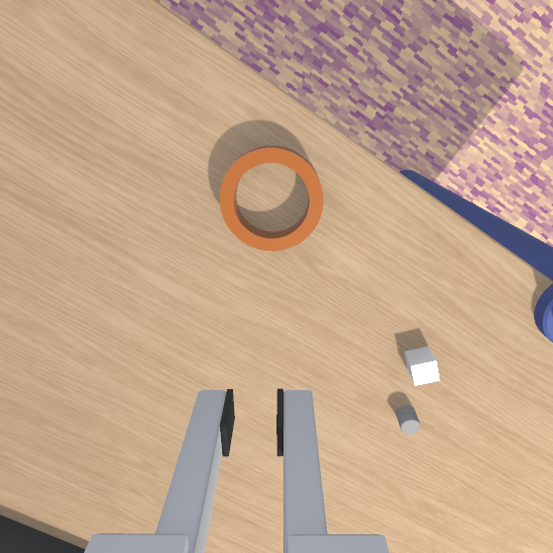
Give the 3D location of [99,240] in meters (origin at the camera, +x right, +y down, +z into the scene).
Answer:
(-0.199, -0.040, 0.442)

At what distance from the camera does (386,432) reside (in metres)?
0.54

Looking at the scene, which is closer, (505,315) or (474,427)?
(505,315)

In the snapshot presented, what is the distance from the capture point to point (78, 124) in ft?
1.29

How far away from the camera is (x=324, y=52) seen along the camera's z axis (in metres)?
1.01

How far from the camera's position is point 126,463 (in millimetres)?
580

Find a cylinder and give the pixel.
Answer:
(408, 420)

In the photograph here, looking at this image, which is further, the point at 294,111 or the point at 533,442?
the point at 533,442

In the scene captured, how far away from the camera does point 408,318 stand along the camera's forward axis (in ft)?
1.53

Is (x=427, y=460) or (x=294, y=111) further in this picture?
(x=427, y=460)

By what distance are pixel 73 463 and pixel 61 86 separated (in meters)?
0.51

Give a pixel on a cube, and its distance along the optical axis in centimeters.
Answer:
[422, 365], 45.6 centimeters

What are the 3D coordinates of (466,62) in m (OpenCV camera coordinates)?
(0.485, -0.545, 1.005)

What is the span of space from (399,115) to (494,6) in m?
0.31

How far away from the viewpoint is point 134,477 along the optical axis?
591 millimetres

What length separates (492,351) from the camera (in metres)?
0.48

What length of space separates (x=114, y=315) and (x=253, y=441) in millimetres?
259

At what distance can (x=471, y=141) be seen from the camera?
3.541ft

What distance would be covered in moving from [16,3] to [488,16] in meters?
1.04
